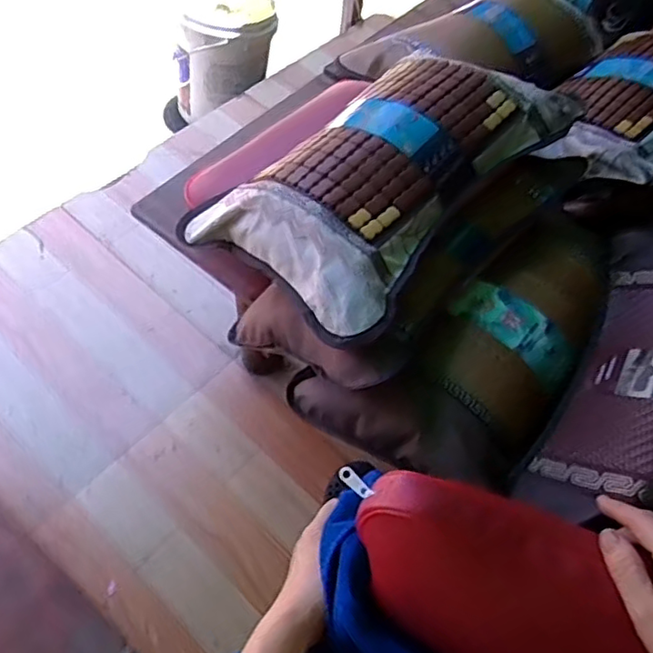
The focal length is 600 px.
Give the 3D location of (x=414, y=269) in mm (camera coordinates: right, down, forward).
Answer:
(97, -63, 666)

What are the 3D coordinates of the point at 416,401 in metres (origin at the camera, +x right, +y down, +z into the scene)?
(0.097, 0.081, 0.650)

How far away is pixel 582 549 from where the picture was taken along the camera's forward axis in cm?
41.6

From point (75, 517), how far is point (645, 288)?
0.969 m

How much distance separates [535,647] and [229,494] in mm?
758

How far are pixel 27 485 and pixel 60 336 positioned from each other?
309 mm

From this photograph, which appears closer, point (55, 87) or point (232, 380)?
point (232, 380)

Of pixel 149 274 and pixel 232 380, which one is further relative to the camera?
pixel 149 274

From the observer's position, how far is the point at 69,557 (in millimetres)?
1038

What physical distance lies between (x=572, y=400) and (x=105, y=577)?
811mm

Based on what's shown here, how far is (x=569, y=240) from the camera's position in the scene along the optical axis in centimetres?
78.8

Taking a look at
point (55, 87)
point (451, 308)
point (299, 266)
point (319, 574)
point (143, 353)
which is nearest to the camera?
point (319, 574)

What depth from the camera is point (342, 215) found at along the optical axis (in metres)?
0.651

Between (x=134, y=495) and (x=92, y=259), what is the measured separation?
0.559m

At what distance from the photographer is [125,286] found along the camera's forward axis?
52.38 inches

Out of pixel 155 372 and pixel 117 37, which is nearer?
pixel 155 372

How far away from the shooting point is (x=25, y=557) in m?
0.623

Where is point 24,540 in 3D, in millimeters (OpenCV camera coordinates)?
(-318, 225, 634)

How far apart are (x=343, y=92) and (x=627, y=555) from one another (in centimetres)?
67.9

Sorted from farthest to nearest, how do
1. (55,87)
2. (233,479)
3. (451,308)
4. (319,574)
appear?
(55,87), (233,479), (451,308), (319,574)

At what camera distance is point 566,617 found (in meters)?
0.393

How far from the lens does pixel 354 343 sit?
23.88 inches

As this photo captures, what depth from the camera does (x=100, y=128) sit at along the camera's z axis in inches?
74.57
